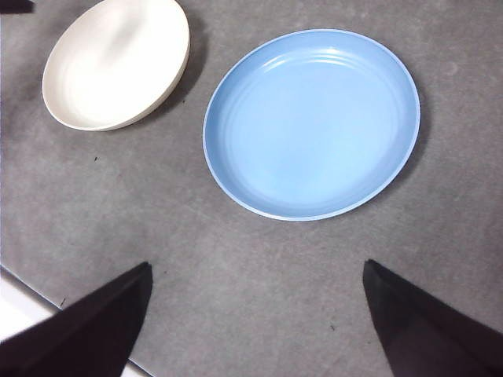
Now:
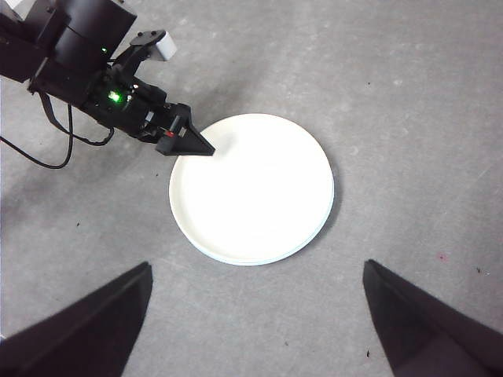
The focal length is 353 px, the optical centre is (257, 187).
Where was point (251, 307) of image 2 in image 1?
[291, 276]
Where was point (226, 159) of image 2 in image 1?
[269, 80]
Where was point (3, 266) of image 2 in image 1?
[20, 202]
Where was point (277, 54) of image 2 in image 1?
out of view
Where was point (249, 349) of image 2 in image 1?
[285, 328]
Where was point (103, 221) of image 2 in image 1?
[122, 155]
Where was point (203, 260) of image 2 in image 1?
[234, 211]
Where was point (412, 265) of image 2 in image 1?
out of view
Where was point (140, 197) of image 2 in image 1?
[163, 128]
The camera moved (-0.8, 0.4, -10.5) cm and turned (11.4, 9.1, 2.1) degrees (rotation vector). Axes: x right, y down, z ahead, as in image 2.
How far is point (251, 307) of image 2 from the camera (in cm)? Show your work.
Match in image 1: (291, 276)
Lens distortion: small
With the camera's turn undone = (291, 276) rotated by (-11.4, -9.1, -2.1) degrees = (240, 355)
Shift in y = 355 - 307 = 48 px
Pixels from centre = 355 - 187 = 168 px
Depth = (focal length × move down - pixels from centre × move ahead) / shift = (353 × 0.4 - 168 × (-10.5)) / 48 = (141.2 - (-1764)) / 48 = 1905.2 / 48 = 39.7 cm
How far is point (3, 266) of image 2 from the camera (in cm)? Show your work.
Match in image 1: (20, 202)
Lens distortion: small
With the camera's turn undone = (20, 202) rotated by (-11.4, -9.1, -2.1) degrees = (-80, 293)
Shift in x = -80 - 3 = -83 px
Pixels from centre = -80 - 257 = -337 px
Depth = (focal length × move right - pixels from centre × move ahead) / shift = (353 × (-0.8) - (-337) × (-10.5)) / (-83) = (-282.4 - 3538.5) / (-83) = -3820.9 / (-83) = 46.0 cm
